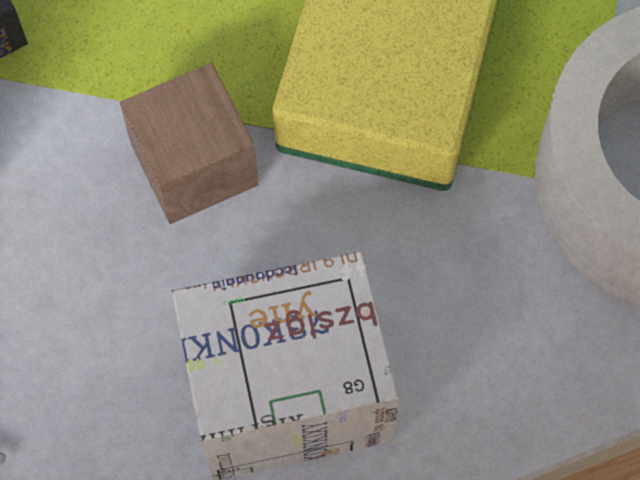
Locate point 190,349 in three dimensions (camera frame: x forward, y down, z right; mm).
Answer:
(547, 38, -45)

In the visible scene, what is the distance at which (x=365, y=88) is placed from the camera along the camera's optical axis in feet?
2.00

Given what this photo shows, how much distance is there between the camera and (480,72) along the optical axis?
2.127 ft

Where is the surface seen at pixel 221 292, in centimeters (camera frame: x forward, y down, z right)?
(55.5, 1.8, -3.5)

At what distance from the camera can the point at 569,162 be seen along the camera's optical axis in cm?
58.5

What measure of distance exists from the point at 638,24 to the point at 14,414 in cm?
28.1

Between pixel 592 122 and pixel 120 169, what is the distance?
0.620ft

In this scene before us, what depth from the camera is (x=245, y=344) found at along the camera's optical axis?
0.55 m

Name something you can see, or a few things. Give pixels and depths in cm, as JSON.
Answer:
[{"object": "box", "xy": [287, 365], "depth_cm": 54.5}]

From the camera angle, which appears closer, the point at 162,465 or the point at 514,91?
the point at 162,465

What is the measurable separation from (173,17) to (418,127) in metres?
0.13

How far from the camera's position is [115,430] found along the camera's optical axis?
1.965 ft

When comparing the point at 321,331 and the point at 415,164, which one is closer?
the point at 321,331

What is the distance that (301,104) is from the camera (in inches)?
23.92

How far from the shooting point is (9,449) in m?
0.60

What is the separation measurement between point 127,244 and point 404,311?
0.370ft

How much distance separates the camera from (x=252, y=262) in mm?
624

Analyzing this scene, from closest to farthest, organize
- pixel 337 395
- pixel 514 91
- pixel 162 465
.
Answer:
pixel 337 395 < pixel 162 465 < pixel 514 91
